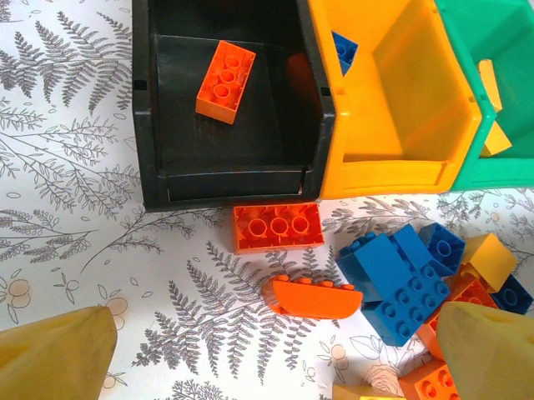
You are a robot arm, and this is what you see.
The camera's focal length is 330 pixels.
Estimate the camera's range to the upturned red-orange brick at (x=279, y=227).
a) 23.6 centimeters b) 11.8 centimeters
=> a) 23.6 centimeters
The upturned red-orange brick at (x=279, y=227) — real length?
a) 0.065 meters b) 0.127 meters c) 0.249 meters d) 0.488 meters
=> a) 0.065 meters
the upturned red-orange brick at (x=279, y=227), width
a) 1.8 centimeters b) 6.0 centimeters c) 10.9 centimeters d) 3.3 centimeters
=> d) 3.3 centimeters
